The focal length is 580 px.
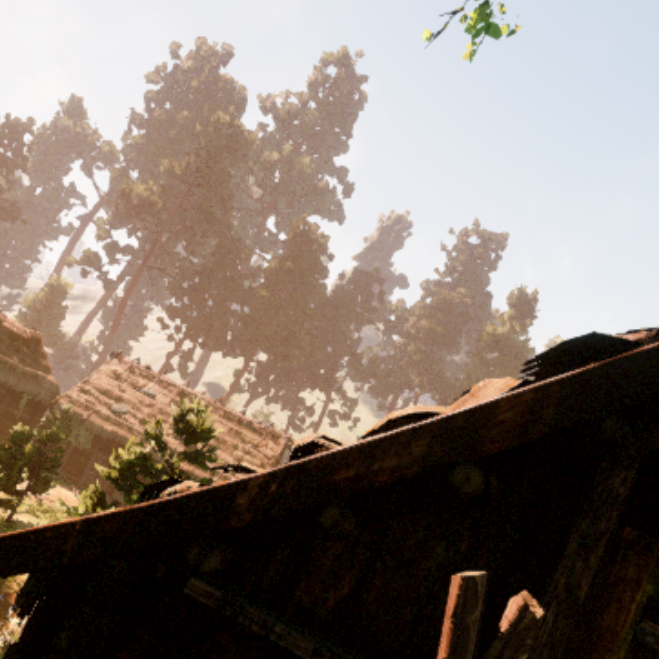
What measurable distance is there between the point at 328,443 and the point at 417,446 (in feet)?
2.16

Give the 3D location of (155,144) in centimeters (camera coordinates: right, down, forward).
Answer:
(-2191, -2259, 7311)

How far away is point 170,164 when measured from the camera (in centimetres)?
6353

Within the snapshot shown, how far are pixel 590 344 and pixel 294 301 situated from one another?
56773 millimetres

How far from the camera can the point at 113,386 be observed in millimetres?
33681

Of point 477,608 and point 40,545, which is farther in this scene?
point 40,545

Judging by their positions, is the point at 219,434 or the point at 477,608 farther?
the point at 219,434

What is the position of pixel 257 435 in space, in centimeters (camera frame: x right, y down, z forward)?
(-444, 651, 3432)

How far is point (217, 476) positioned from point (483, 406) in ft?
93.2

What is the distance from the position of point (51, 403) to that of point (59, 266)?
172 ft

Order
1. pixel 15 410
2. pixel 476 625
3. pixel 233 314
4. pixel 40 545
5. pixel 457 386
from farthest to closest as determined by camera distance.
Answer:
pixel 457 386 → pixel 233 314 → pixel 15 410 → pixel 40 545 → pixel 476 625

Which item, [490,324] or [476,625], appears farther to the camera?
[490,324]

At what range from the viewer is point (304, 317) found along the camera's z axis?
206 feet

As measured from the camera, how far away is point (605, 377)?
407 cm

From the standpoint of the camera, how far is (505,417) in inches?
156

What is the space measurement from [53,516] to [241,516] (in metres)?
22.3

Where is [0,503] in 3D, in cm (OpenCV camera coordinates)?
(-1040, 550, 1692)

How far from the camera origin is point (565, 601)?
13.2ft

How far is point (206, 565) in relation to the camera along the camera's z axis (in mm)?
3609

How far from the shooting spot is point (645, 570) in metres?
4.23

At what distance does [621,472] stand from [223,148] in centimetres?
6548

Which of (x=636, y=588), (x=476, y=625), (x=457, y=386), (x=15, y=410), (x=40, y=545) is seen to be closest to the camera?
(x=476, y=625)

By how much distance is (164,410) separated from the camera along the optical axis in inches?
1312
